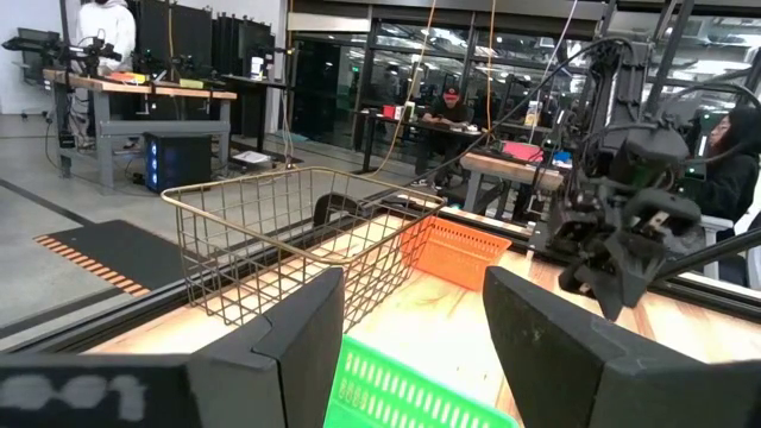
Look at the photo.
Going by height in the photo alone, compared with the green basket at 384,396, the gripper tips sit higher.
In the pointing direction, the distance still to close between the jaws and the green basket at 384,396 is 0.13 meters.
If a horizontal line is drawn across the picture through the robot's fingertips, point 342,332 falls below it.
